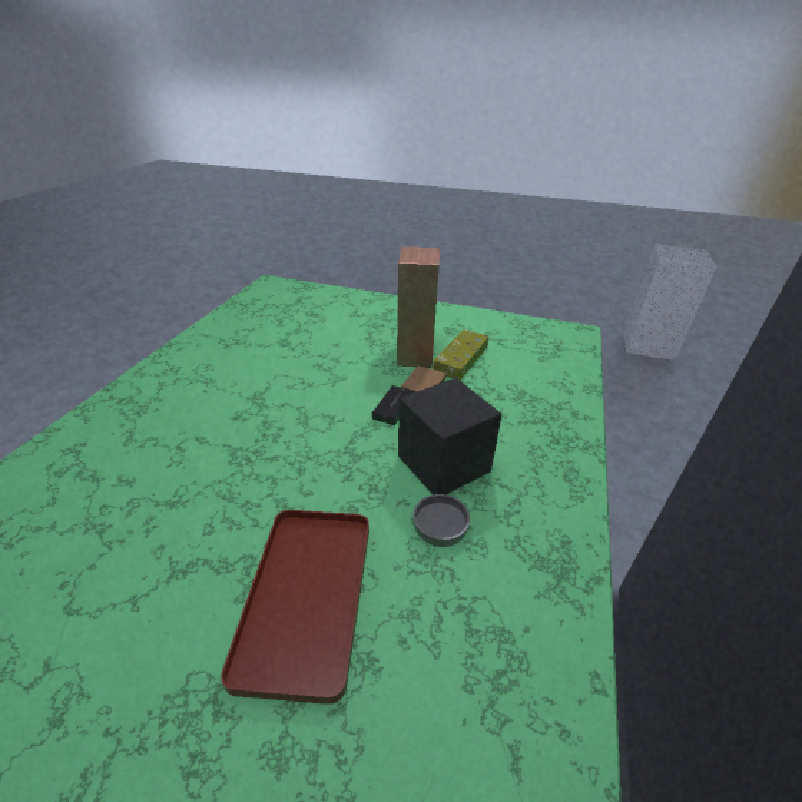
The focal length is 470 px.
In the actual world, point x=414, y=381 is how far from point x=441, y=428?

~21.9 cm

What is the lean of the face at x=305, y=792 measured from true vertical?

~90°

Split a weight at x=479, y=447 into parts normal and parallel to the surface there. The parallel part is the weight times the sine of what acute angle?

~90°

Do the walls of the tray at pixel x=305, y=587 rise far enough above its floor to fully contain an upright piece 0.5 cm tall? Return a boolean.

true

